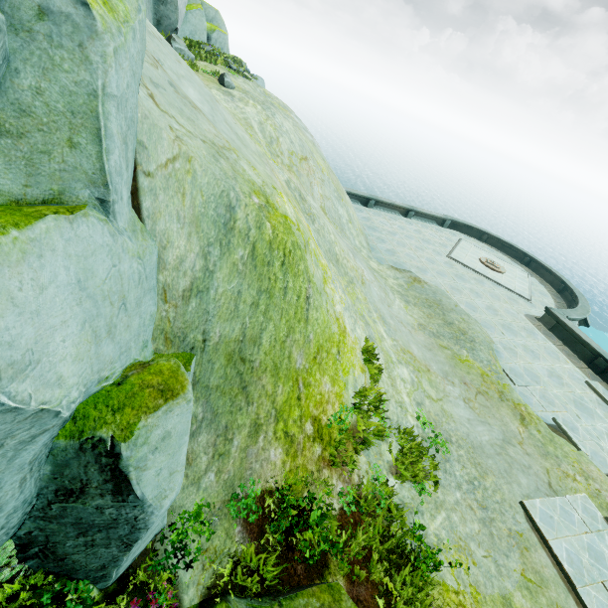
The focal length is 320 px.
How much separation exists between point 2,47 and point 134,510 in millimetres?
3659

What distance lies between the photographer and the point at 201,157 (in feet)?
12.5

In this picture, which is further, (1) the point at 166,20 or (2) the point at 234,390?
(1) the point at 166,20

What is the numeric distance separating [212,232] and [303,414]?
3381 millimetres

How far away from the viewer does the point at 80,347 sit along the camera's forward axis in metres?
2.47

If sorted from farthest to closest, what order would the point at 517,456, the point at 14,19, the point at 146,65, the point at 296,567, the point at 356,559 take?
1. the point at 517,456
2. the point at 356,559
3. the point at 296,567
4. the point at 146,65
5. the point at 14,19

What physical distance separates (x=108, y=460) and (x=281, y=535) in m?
3.48

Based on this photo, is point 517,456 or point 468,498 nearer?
point 468,498

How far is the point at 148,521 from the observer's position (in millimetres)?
3155

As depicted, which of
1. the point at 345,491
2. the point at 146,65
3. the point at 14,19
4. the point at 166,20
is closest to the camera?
the point at 14,19

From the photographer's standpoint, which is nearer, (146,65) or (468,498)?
(146,65)

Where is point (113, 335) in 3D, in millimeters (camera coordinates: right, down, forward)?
(-1792, 292, 2997)

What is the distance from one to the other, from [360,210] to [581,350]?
15433 millimetres

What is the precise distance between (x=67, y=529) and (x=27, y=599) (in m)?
1.24

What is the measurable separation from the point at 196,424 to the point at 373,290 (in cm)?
808

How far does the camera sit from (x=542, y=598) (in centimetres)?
621

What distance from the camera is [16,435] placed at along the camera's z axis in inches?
84.6

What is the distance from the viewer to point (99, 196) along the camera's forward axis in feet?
8.36

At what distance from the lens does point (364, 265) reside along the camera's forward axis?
1204 centimetres

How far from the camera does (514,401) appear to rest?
10.8 meters

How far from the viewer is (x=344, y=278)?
8931 millimetres

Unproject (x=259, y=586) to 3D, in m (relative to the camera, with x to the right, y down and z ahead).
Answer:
(-0.61, 3.91, 4.44)

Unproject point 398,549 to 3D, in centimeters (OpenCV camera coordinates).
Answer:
(159, 411, 537)
